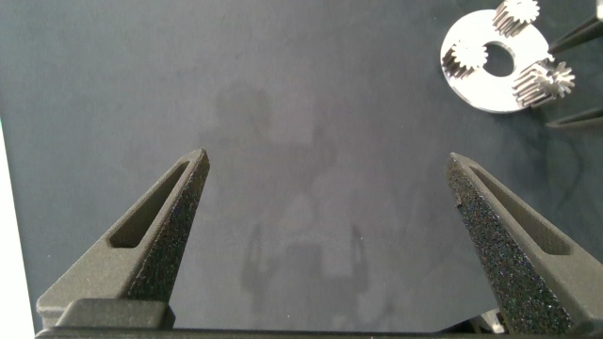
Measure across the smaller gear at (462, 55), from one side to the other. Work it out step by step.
Physical size ≈ 3.6 cm
Edge pixels: (456, 43), (472, 71)
Apparent size = sqrt((472 - 456)^2 + (71 - 43)^2) = 32 px
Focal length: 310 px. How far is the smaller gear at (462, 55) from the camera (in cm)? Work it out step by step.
Distance from the camera = focal length * physical size / apparent size = 310 * 3.6 / 32 = 34.9 cm
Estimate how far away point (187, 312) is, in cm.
29.5
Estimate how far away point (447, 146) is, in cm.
34.3
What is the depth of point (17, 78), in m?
0.334
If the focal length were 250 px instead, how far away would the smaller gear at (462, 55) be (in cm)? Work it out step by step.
Distance from the camera = focal length * physical size / apparent size = 250 * 3.6 / 32 = 28.1 cm
